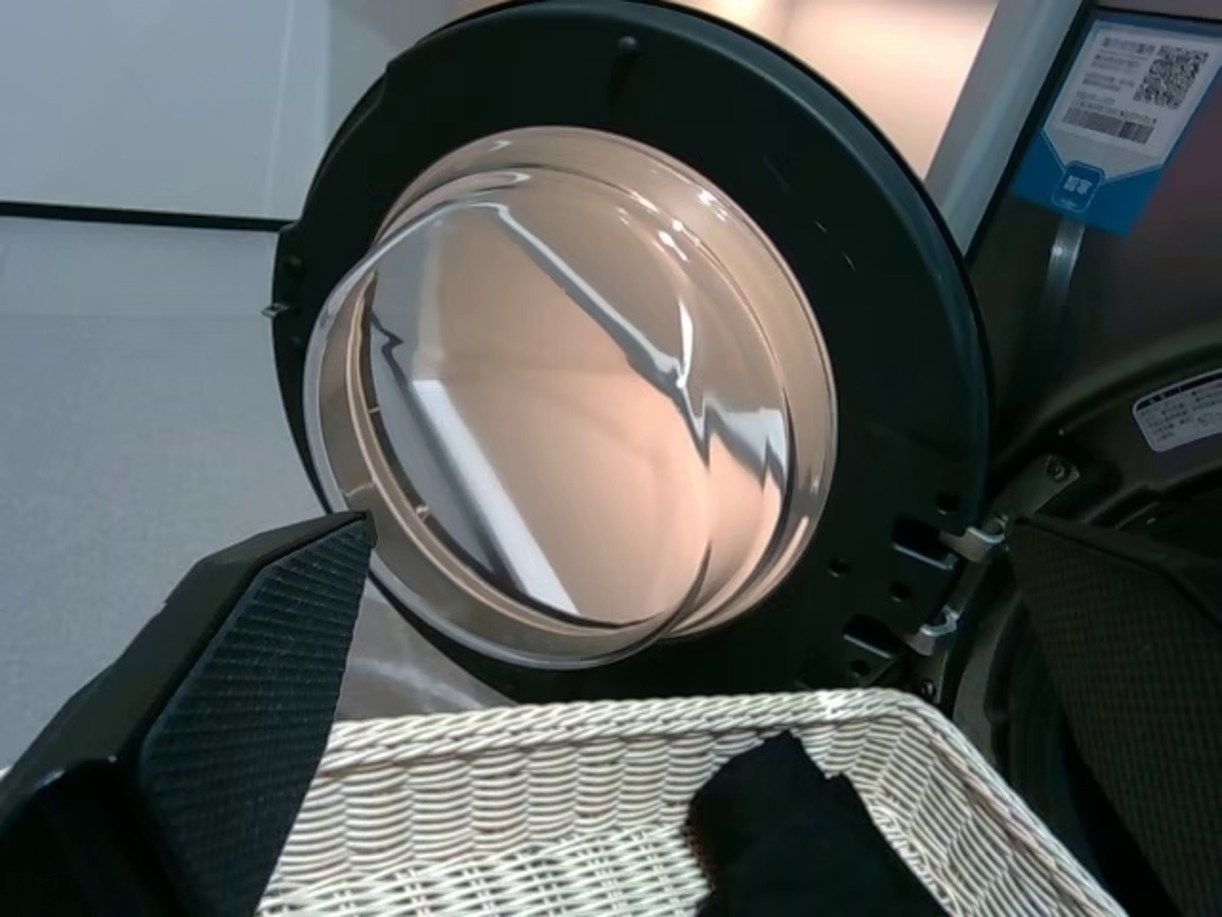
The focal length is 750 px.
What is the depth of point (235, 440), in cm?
104.4
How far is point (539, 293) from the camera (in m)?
0.36
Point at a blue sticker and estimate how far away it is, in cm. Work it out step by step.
Location: (1125, 96)
Opposite edges: (1062, 84), (1178, 142)
Apparent size = √((1178 − 1062)² + (142 − 84)²) = 130 px
Physical size ≈ 5.6 cm
Depth = focal length × physical size ÷ apparent size = 750 × 5.6 ÷ 130 = 32.3 cm
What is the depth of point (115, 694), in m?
0.07
